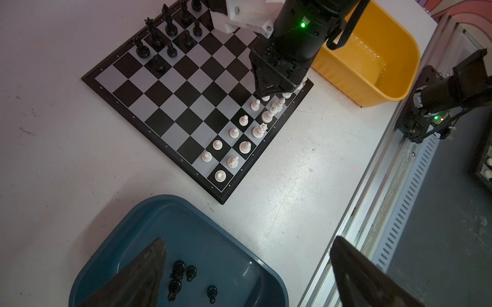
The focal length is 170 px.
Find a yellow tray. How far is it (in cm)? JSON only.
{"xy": [371, 68], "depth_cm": 40.2}
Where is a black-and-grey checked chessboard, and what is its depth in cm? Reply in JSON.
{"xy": [183, 105], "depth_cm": 28.8}
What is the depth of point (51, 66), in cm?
27.1
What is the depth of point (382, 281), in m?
0.063
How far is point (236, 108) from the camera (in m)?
0.306
